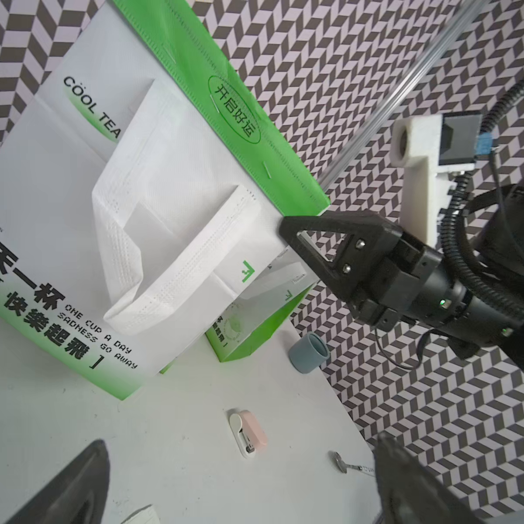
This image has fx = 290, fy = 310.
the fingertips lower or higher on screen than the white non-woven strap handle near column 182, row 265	Lower
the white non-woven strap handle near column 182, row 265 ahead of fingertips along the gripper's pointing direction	0.13 metres
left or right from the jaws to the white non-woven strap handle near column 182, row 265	Left
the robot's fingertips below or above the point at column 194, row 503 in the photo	Above
